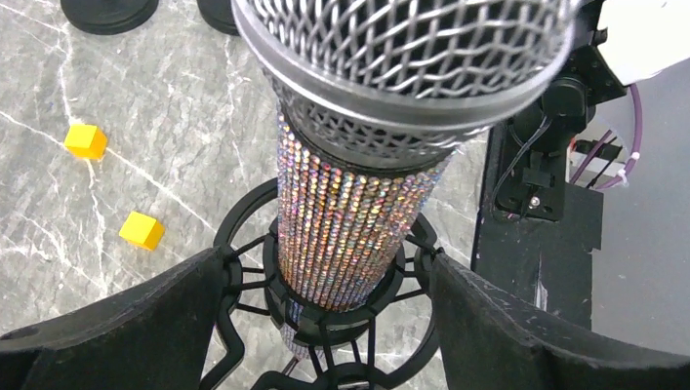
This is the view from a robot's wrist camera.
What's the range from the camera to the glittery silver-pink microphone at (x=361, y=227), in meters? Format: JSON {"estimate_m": 0.105}
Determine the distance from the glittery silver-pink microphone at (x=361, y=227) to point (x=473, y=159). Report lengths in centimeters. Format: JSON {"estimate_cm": 38.1}
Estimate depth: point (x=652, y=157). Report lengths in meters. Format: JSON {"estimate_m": 0.471}
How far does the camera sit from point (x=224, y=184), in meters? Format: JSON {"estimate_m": 0.426}
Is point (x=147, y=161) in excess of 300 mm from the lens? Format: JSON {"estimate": true}
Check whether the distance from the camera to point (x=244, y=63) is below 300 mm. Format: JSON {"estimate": false}
